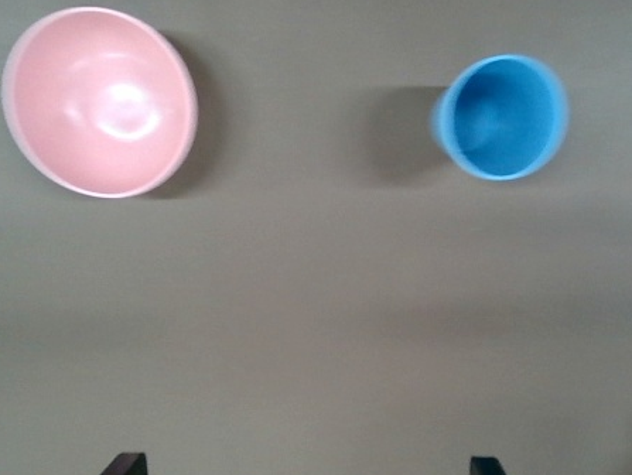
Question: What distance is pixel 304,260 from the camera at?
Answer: 50.0 centimetres or so.

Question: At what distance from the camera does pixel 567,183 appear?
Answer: Roughly 48.8 centimetres from the viewpoint.

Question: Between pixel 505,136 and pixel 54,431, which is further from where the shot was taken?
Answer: Farther: pixel 54,431

